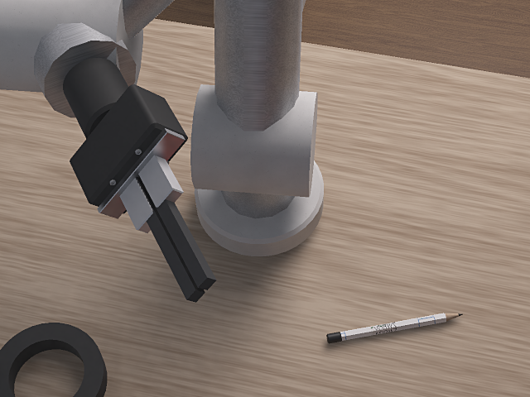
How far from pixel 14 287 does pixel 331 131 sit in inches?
15.95

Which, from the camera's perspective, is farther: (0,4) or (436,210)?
(436,210)

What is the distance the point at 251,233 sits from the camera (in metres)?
1.085

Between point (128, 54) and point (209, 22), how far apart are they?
146.5 centimetres

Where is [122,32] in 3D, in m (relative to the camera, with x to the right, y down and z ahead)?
(-0.125, -0.146, 0.888)

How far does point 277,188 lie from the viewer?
1021 mm

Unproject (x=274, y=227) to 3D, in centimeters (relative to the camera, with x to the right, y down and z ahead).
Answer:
(1.0, 3.2, 108.8)

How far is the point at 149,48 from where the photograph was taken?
1278mm

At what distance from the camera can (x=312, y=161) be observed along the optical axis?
1.056 meters

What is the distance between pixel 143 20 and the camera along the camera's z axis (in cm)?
90.5

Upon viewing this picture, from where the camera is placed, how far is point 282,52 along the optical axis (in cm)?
95.3

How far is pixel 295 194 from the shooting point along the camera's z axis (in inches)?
40.60

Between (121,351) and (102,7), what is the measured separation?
1.219 feet

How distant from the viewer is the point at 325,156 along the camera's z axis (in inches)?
46.45

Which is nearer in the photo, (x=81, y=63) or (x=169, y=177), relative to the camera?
(x=169, y=177)

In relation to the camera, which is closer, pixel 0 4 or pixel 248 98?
pixel 0 4

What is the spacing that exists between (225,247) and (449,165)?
0.278m

